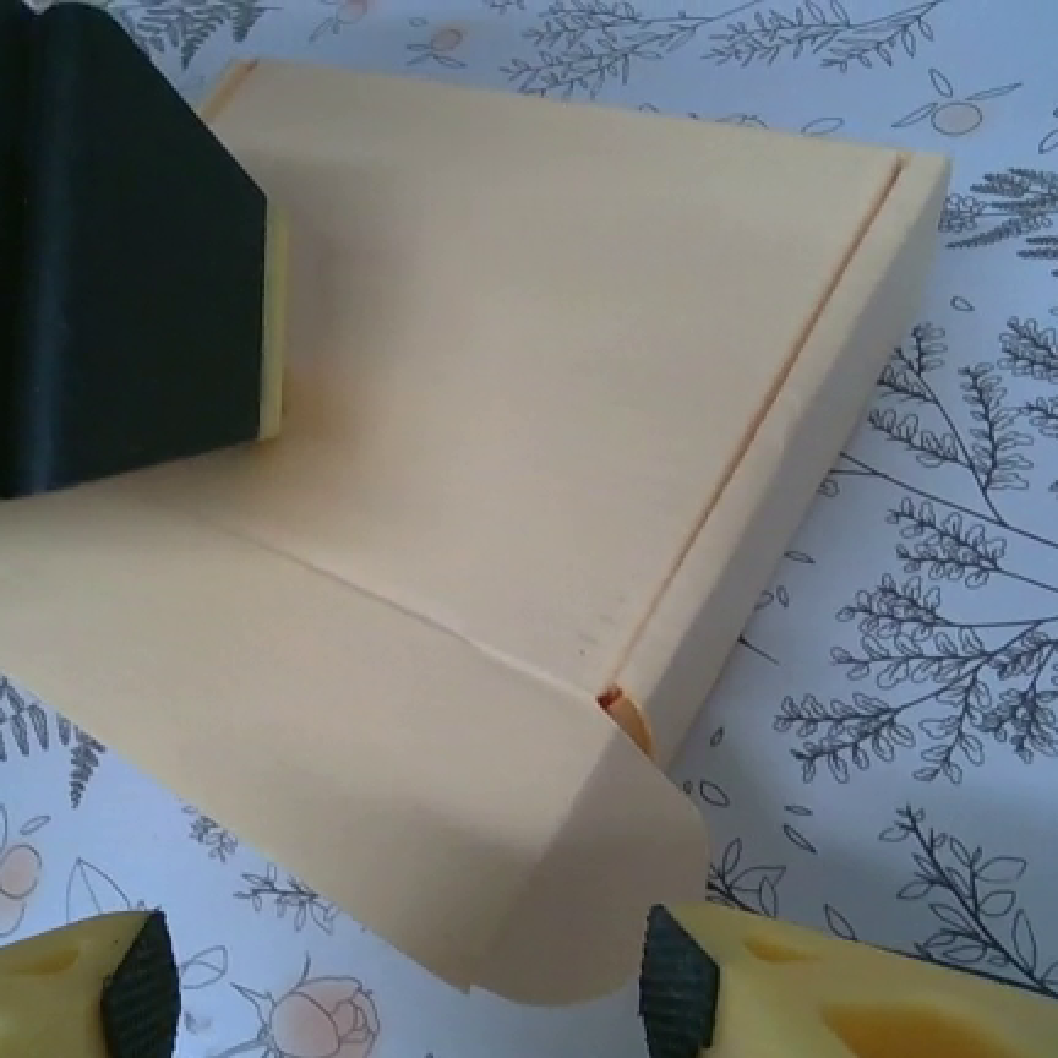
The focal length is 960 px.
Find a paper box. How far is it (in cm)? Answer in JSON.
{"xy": [395, 635], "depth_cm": 14.1}
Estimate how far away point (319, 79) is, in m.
0.200
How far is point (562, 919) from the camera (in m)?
0.124
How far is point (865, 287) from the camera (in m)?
0.140
